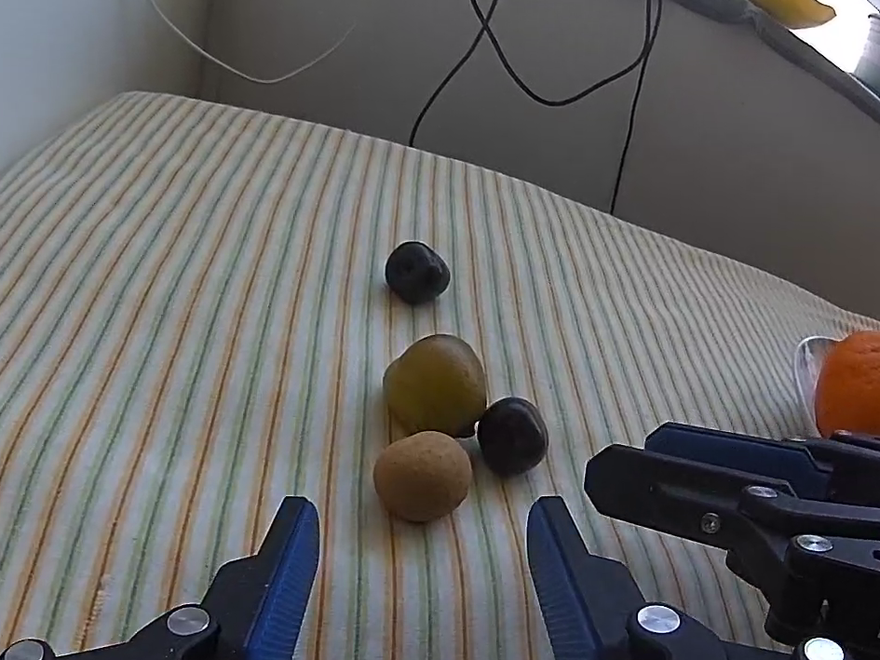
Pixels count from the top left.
Question: If x were measured leftward from the right edge, which of the striped cloth seen at 153,335 and the image centre would have the higher x, the centre or the object?
Answer: the object

Question: Drag the striped cloth seen at 153,335 horizontally toward the nearest side edge of the frame. Which of its sides is at the back, right or left?
Answer: right

